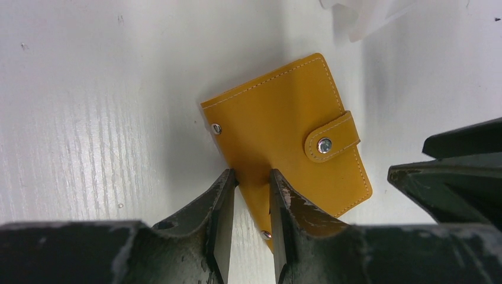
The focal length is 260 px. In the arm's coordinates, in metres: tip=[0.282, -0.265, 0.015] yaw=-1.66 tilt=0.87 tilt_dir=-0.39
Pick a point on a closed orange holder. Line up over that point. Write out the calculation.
Closed orange holder: pixel (286, 142)
Going straight down, the gripper lands at: (251, 174)
Offset right in the picture ≈ 0.020 m
Offset up in the picture ≈ 0.019 m
Picture right, in the arm's axes = (cos(yaw), sin(yaw)) = (cos(-1.66), sin(-1.66)) = (-0.089, -0.996)
Picture up, in the arm's axes = (-sin(yaw), cos(yaw)) = (0.996, -0.089)
Move = offset right · picture right + offset up · picture up = 0.020 · (-0.089, -0.996) + 0.019 · (0.996, -0.089) = (0.017, -0.022) m
New position = tip + move = (0.282, -0.265) + (0.017, -0.022) = (0.299, -0.287) m
Length of the move = √(0.017² + (-0.022)²) = 0.028 m
Lined up already (within 0.02 m)? 0.028 ≥ 0.02, so no
